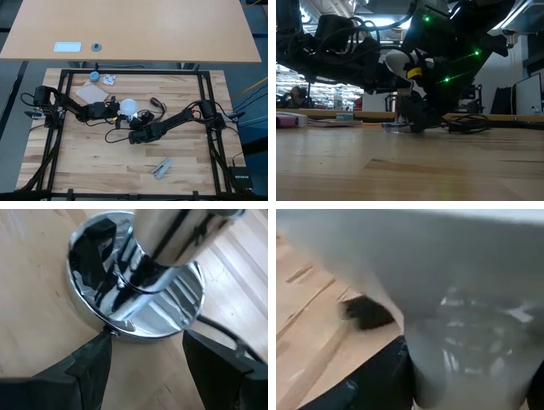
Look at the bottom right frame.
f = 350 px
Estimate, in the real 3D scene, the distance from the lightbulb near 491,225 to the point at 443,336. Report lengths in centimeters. 2.9
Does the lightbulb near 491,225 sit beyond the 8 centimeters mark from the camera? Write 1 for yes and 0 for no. 0
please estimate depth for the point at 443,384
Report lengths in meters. 0.081
